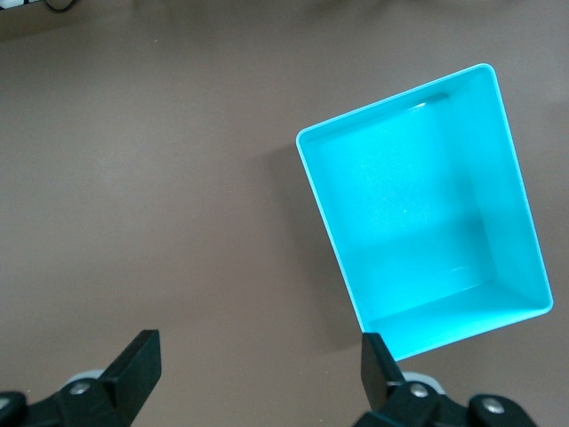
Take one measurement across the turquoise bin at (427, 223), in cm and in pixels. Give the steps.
True size ≈ 25.8 cm
Edge pixels: (333, 248), (524, 185)
Apparent size = √((524 − 333)² + (248 − 185)²) = 201 px
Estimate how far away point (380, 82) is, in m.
0.491
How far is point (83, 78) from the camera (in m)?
0.498
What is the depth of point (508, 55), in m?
0.481
